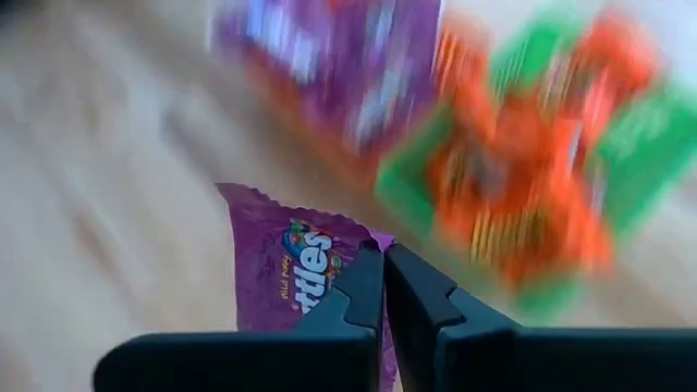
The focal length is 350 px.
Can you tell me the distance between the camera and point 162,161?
0.279 metres

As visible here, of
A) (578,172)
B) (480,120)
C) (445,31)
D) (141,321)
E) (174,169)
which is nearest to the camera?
(578,172)

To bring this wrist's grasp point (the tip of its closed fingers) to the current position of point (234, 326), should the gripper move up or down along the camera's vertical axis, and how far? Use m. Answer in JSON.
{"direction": "down", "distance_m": 0.070}

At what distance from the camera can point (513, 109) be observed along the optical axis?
0.196 metres

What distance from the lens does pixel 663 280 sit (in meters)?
0.217

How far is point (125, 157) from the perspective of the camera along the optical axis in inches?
11.20

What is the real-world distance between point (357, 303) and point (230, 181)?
225 mm

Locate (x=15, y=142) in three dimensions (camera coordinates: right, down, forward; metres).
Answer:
(-0.293, -0.048, 0.302)

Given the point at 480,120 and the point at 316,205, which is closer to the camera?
the point at 480,120

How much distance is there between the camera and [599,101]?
18.8cm

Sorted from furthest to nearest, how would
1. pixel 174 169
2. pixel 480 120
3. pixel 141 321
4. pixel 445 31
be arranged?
pixel 174 169, pixel 141 321, pixel 445 31, pixel 480 120

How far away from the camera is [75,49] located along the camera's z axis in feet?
1.047

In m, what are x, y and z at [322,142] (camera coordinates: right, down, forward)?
(-0.025, -0.042, 0.266)

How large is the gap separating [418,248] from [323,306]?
18.0 centimetres

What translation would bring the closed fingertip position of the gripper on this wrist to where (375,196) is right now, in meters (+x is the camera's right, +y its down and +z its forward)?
(0.002, -0.020, 0.143)

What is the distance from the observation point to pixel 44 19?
1.092 ft

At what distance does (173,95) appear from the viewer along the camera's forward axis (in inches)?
11.56

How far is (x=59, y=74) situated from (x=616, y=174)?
1.426 ft

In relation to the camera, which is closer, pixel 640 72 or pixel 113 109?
pixel 640 72

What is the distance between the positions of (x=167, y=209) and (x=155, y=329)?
3.40 inches

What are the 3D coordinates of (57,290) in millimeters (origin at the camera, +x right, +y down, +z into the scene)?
(-226, 69, 264)

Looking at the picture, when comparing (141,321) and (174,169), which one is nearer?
(141,321)

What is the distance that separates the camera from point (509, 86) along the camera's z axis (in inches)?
8.05

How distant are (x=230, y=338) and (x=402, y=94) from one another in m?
0.208

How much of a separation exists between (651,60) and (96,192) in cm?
38.8

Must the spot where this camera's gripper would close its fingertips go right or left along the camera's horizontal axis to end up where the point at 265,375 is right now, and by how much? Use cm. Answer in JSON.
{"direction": "left", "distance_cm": 2.0}

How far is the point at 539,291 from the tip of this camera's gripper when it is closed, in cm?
12.2
